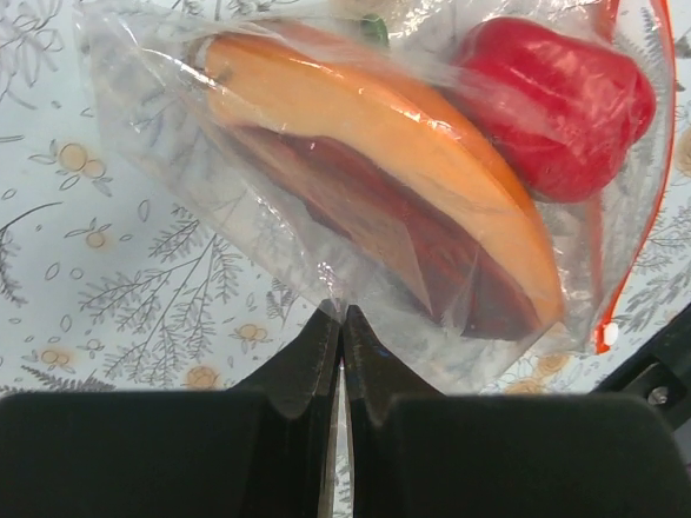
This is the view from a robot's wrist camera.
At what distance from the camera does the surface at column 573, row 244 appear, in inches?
11.6 inches
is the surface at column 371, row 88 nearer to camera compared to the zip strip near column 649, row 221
yes
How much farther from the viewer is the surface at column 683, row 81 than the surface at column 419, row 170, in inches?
3.4 inches
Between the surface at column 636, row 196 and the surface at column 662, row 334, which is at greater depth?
the surface at column 662, row 334
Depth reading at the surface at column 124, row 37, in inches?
7.7 inches
